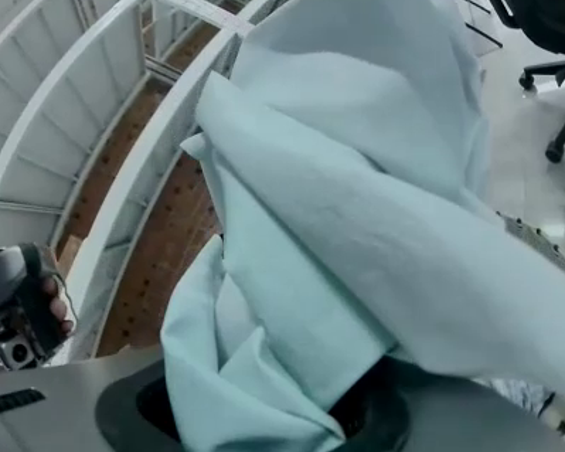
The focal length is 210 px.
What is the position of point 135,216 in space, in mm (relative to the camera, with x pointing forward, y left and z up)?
(918, 731, 51)

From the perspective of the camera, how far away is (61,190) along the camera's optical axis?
695 mm

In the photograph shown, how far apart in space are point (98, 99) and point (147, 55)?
50.3cm

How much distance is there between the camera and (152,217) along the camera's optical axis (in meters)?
1.069

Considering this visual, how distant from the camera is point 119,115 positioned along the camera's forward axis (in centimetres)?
87.9

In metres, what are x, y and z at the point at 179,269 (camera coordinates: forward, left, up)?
(1.147, 0.601, -0.260)

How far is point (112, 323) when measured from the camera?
96.2 centimetres

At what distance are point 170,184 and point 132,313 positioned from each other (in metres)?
0.802

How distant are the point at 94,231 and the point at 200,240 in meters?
0.739

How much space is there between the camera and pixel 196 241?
1.188m

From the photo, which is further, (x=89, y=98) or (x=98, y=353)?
(x=98, y=353)

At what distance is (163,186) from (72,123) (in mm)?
542

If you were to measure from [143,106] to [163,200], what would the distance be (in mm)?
583

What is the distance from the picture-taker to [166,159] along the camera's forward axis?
39.30 inches

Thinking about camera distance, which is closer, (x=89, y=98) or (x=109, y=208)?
(x=109, y=208)

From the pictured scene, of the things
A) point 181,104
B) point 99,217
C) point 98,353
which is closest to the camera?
point 99,217

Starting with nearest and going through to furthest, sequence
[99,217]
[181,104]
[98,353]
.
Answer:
[99,217]
[181,104]
[98,353]

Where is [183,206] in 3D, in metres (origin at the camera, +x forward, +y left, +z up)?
(1.148, 0.569, 0.116)

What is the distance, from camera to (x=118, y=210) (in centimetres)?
49.0

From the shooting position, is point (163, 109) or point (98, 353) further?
point (98, 353)

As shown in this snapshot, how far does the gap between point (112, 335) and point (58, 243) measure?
625 millimetres

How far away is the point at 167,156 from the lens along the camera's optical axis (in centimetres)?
99.9

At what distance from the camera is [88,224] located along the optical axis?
2.908ft
